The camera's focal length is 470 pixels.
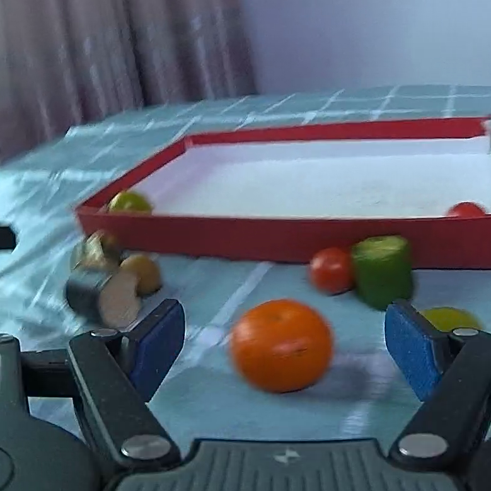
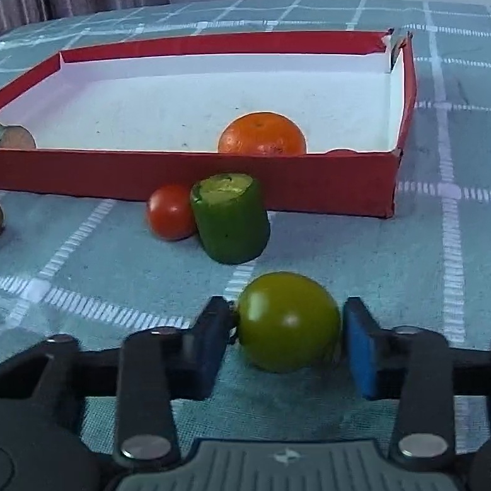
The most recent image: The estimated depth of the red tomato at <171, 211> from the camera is 211 mm.
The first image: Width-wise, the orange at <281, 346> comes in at 45 mm.
